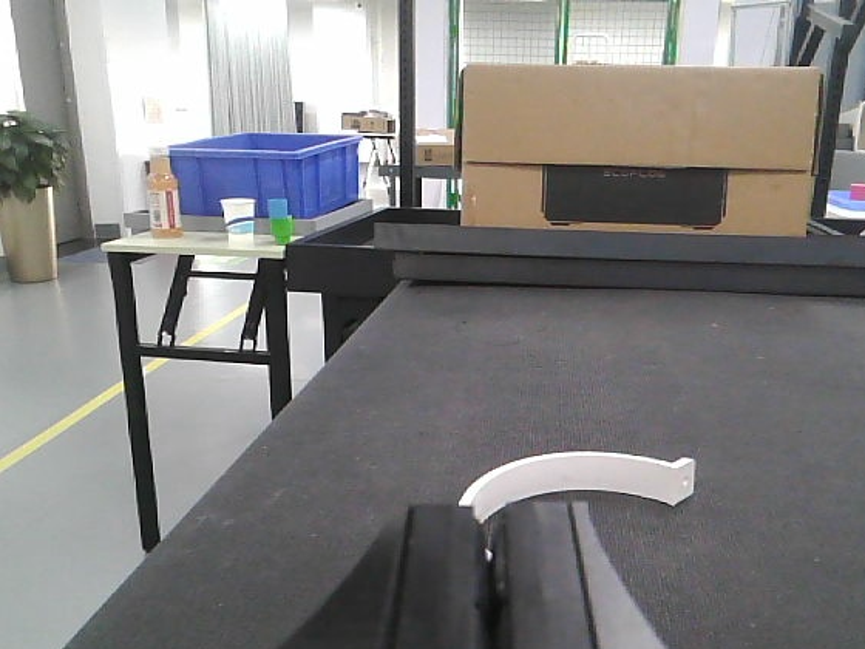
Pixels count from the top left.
Could you tell me whether the cardboard box at (570, 147) would fit into a gap 0.3 m wide? (Y/N)
Y
Which object has the greater depth, the blue bin or the cardboard box at (570, 147)?
The blue bin
how long the cardboard box at (570, 147) is?
0.47 m
Compute the norm of the vector from the white curved strip at (666, 482) to the blue bin at (309, 170).
1.53 m
closest to cam between the bottle at (161, 184) and the white curved strip?
The white curved strip
